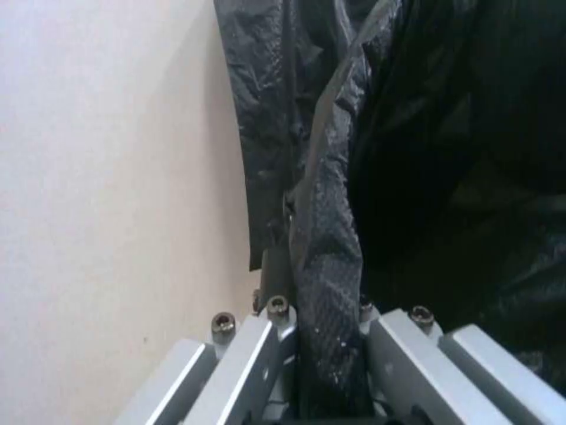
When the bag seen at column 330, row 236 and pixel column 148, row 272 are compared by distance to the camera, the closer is the bag seen at column 330, row 236.
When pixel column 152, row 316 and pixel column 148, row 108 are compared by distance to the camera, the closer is pixel column 148, row 108.
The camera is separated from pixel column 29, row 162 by 0.26 meters.
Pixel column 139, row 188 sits 0.31 meters from the camera.
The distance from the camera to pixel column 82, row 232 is 0.30 meters.
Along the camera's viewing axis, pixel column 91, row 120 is 0.27 meters out.
